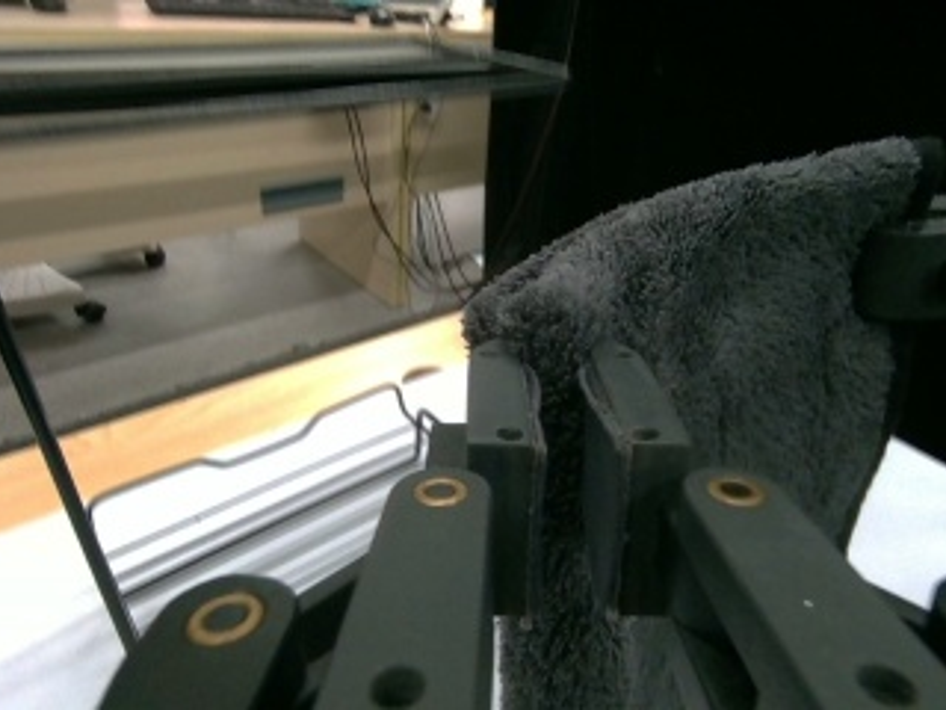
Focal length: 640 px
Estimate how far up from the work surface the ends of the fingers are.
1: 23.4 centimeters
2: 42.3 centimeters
1: 23.4 centimeters
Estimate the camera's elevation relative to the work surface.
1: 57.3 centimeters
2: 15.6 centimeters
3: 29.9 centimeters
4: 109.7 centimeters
3: 29.9 centimeters
